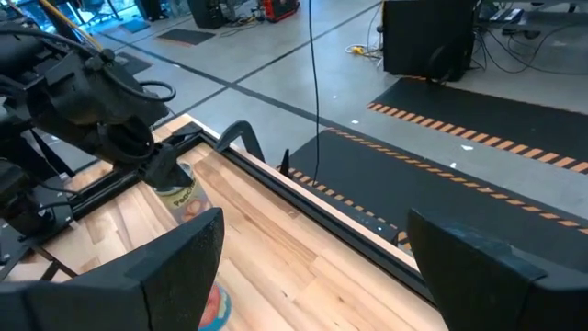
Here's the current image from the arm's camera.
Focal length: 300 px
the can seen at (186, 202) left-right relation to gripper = left
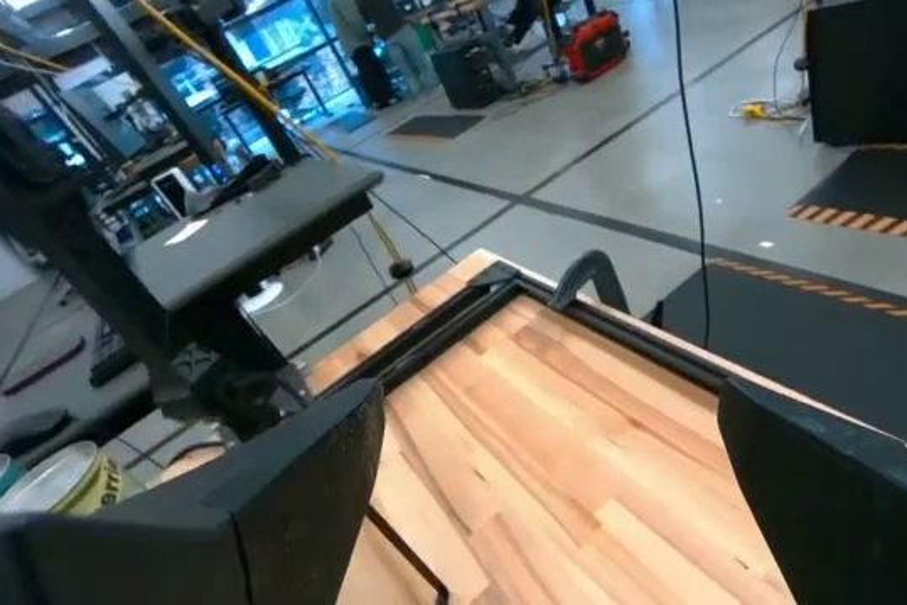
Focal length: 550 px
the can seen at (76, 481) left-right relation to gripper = left
